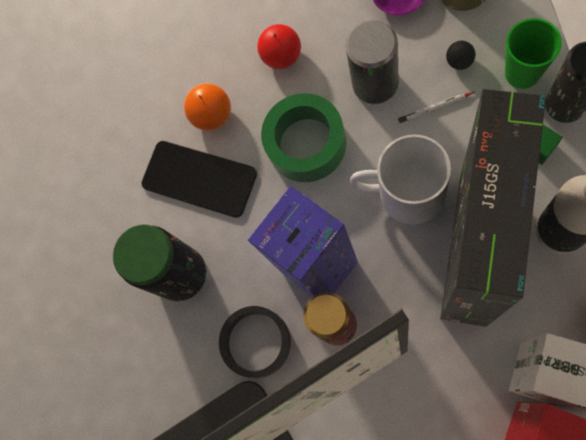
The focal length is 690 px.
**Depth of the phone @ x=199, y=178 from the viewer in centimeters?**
98.2cm.

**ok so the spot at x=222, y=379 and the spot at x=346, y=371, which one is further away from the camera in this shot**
the spot at x=222, y=379

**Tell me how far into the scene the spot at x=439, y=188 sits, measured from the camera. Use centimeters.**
92.8cm or so.

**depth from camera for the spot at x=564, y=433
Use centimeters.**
Somewhere near 66.6cm.

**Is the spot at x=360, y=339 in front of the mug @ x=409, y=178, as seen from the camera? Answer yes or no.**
Yes

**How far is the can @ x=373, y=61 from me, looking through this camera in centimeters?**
86.0cm from the camera.

